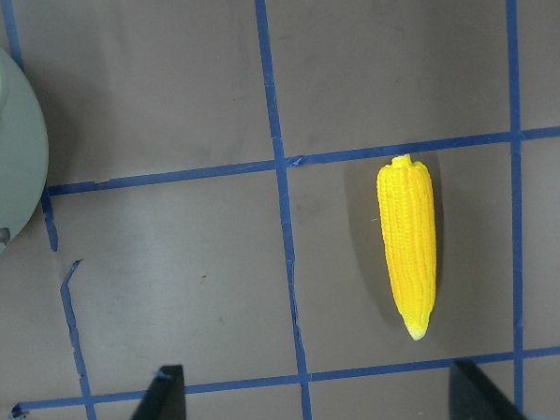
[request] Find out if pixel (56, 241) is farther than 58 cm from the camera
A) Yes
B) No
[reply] B
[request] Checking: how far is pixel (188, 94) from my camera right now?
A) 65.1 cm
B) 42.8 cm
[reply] B
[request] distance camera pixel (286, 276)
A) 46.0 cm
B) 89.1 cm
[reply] A
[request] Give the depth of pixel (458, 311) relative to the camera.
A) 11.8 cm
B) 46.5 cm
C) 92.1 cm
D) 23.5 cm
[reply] B
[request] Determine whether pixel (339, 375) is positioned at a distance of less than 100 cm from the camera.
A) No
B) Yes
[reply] B
